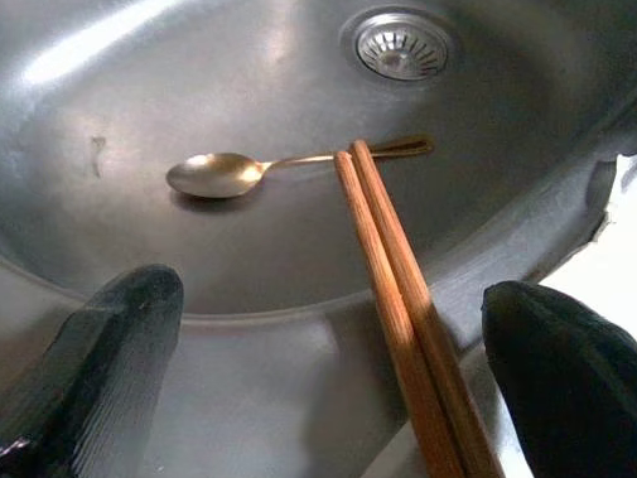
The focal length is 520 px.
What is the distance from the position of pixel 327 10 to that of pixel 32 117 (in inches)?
10.84

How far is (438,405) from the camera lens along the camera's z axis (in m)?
0.096

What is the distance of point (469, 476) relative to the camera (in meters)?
0.090

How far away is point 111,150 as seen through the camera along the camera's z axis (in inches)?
14.72

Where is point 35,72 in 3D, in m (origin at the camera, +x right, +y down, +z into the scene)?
(-0.214, -0.126, 0.375)

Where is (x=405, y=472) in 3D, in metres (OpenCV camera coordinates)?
(0.016, 0.044, 0.096)

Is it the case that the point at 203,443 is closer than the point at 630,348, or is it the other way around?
the point at 630,348

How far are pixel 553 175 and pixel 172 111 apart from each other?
318 mm

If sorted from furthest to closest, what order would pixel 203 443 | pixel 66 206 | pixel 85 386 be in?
pixel 66 206, pixel 203 443, pixel 85 386

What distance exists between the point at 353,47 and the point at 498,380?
0.416 meters

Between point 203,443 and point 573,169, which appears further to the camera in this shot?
point 573,169

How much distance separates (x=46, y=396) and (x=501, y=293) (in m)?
0.078

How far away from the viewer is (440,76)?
442 mm

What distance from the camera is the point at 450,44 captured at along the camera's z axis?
0.461 m

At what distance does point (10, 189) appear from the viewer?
333mm

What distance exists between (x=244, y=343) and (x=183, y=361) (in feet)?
0.048

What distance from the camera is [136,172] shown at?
368mm

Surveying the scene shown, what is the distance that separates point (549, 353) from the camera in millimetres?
81

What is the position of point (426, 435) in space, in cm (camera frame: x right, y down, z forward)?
(2.0, 3.6, 9.4)

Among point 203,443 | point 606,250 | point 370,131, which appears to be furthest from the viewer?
point 370,131

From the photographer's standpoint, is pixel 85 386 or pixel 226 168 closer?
pixel 85 386

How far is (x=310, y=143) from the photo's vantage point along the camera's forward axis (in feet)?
1.303

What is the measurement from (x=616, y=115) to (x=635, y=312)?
7.6 cm
